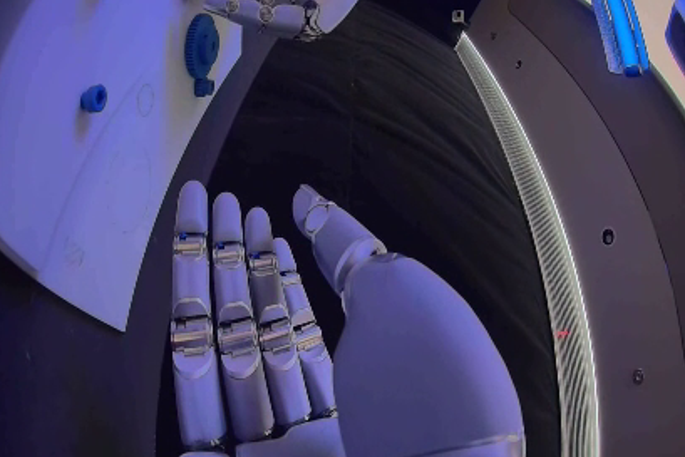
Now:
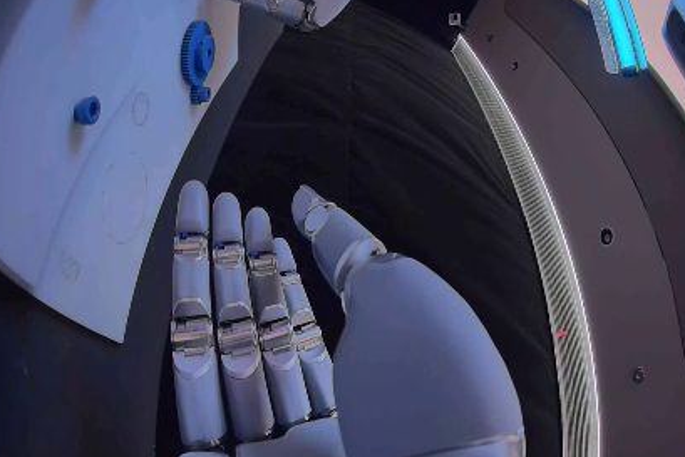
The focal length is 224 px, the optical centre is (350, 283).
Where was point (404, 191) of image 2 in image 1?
[406, 187]
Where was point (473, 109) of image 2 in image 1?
[475, 107]
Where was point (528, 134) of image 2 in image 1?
[530, 133]
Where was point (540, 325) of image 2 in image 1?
[540, 322]
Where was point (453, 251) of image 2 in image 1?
[454, 248]
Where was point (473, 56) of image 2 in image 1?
[476, 53]
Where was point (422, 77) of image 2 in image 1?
[425, 74]
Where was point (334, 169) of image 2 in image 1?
[336, 165]
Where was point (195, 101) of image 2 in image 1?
[198, 93]
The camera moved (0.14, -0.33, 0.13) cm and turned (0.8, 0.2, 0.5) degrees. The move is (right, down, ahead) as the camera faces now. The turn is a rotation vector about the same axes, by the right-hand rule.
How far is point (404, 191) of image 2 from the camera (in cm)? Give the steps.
Same point in image 1: (406, 187)
Lens distortion: too large to triangulate
Depth ≈ 90.0 cm
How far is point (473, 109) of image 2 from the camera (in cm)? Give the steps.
Same point in image 1: (475, 107)
Lens distortion: too large to triangulate
Depth ≈ 173.7 cm
